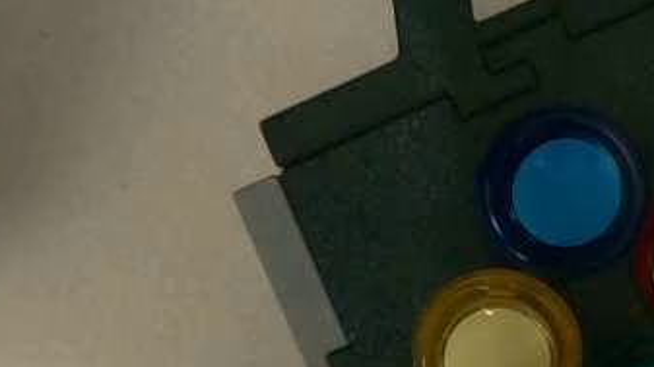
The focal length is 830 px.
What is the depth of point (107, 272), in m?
0.26
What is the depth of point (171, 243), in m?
0.25
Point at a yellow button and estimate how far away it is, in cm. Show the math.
Location: (499, 346)
Edge pixels: (412, 344), (580, 336)
Span in pixels = sqrt((580 - 412)^2 + (344 - 336)^2) = 168 px
Physical span: about 3.2 cm
Depth = focal length * physical span / span in pixels = 830 * 3.2 / 168 = 15.8 cm
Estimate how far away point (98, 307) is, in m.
0.26
